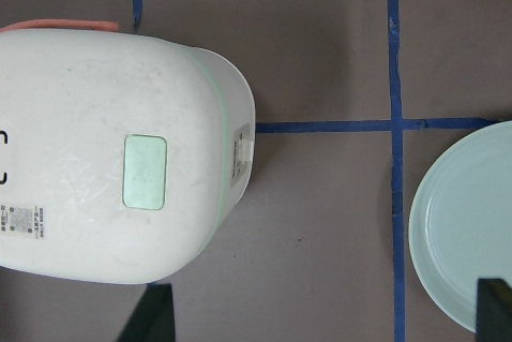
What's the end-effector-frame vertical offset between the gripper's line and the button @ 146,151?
up by 2.1 cm
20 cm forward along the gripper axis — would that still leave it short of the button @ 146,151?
no
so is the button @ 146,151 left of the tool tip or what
yes
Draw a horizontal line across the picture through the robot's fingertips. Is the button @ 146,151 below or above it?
above
